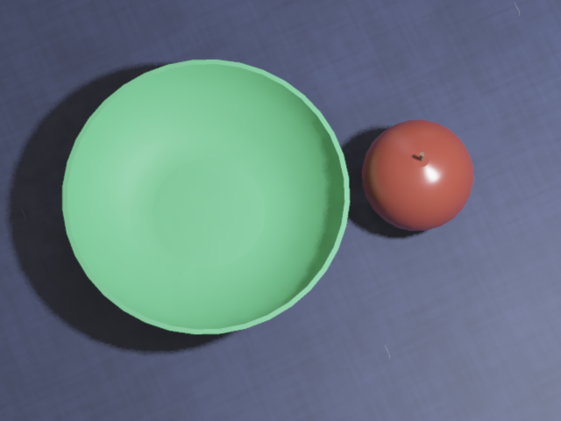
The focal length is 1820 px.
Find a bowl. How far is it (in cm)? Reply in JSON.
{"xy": [206, 196], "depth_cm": 118.1}
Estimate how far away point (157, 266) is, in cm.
116.7
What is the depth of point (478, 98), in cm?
120.3
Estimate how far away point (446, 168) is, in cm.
112.4
